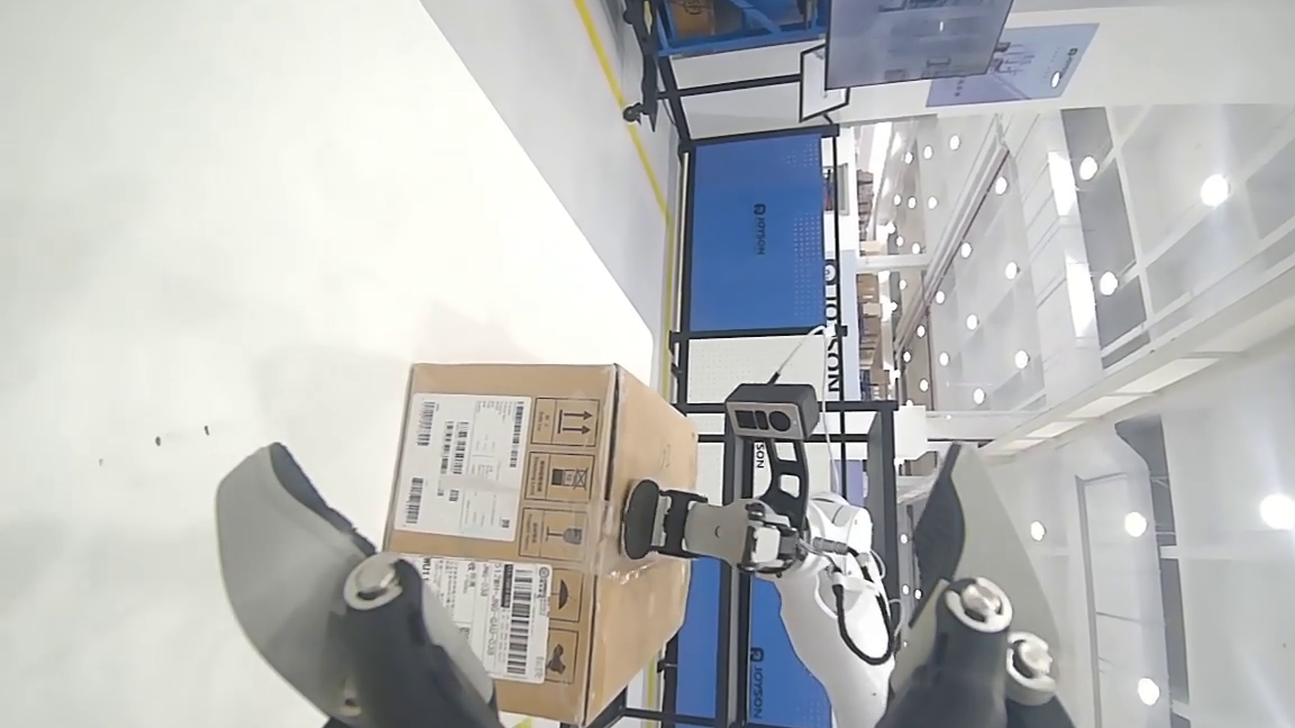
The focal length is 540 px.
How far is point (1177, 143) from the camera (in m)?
3.727
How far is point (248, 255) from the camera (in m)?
0.274
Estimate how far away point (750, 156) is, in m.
3.788
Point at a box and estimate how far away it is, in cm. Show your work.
Position in the image: (517, 473)
Edges: (524, 714), (551, 366)
Size in the image = √((551 - 524)² + (714 - 366)²) = 349 px
True size ≈ 22.6 cm
Distance = focal length · true size / size in the image = 540 · 22.6 / 349 = 35.0 cm
